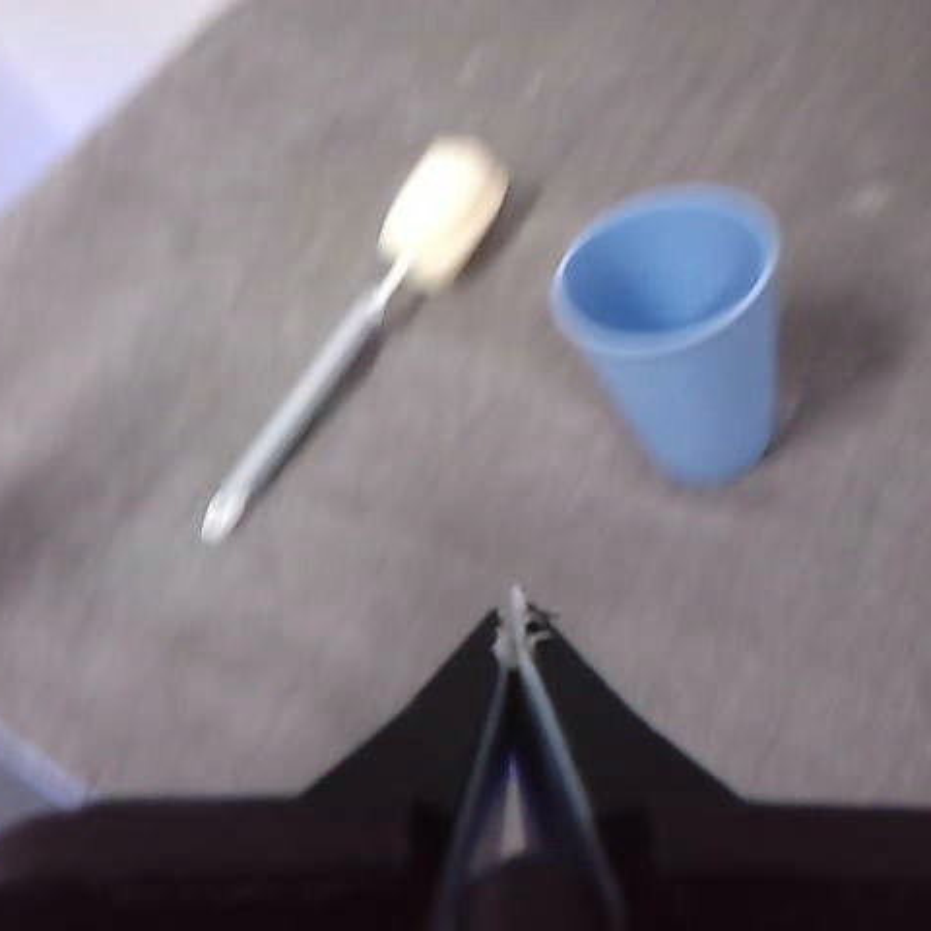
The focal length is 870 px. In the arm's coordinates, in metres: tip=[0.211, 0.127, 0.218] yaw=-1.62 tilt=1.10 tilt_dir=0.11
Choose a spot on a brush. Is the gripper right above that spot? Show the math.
Brush: at (348, 357)
Where the gripper would land: below the picture
Gap right in the picture ≈ -0.162 m
Gap up in the picture ≈ 0.313 m
Picture right, in the arm's axes = (cos(yaw), sin(yaw)) = (cos(-1.62), sin(-1.62)) = (-0.049, -0.999)
Picture up, in the arm's axes = (-sin(yaw), cos(yaw)) = (0.999, -0.049)
Move = gap right × picture right + gap up × picture up = -0.162 × (-0.049, -0.999) + 0.313 × (0.999, -0.049) = (0.321, 0.147) m
New position = tip + move = (0.211, 0.127) + (0.321, 0.147) = (0.532, 0.274) m
Length of the move = √(0.321² + 0.147²) = 0.353 m
Lined up (within 0.02 m)? 0.353 ≥ 0.02, so no
